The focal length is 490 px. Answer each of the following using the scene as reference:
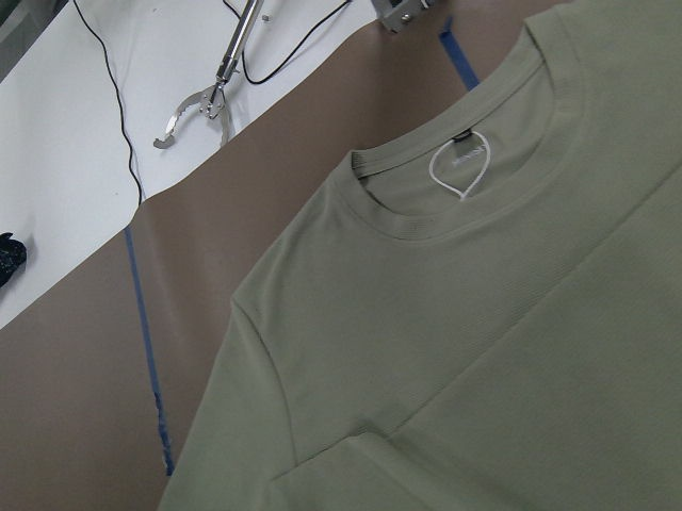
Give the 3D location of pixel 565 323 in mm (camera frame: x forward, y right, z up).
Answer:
(306, 138, -43)

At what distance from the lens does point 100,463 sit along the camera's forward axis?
519 millimetres

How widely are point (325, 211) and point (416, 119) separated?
0.106 metres

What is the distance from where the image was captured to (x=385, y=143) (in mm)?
404

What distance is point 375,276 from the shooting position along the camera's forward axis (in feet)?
1.262

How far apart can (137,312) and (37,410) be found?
0.209m

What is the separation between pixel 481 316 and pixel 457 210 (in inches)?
3.11

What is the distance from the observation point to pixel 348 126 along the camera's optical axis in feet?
1.403

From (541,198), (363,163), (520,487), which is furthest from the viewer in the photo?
(363,163)

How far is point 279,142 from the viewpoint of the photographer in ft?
1.536

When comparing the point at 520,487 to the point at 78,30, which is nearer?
the point at 520,487

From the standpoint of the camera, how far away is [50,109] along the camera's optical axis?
95.4cm

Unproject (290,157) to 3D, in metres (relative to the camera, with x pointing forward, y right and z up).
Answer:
(0.457, -0.048, 0.090)

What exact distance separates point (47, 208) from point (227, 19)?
0.481 meters

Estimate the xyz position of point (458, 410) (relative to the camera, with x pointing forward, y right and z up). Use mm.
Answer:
(330, 78, -105)

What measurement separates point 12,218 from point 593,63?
102.4 cm

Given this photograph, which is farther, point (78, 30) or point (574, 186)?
point (78, 30)

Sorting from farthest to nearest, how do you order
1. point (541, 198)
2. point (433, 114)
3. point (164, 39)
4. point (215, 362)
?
1. point (164, 39)
2. point (215, 362)
3. point (433, 114)
4. point (541, 198)

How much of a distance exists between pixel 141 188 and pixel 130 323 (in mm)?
285

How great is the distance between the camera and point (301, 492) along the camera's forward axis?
38.3 cm

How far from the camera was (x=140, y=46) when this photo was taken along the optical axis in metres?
0.827

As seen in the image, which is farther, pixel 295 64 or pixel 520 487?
pixel 295 64

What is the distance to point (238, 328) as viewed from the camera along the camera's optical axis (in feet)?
1.481
